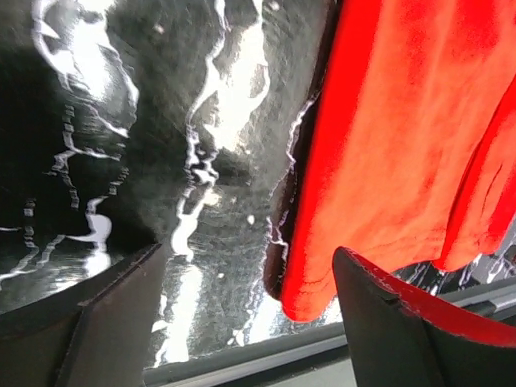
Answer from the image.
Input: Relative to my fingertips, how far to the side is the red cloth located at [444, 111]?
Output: Something like 10.0 cm right.
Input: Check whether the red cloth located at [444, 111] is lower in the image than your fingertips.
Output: No.
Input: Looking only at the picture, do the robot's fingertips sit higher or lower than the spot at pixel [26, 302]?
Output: In the picture, the robot's fingertips appear higher than the spot at pixel [26, 302].
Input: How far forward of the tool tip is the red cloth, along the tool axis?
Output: Still 8.4 cm.
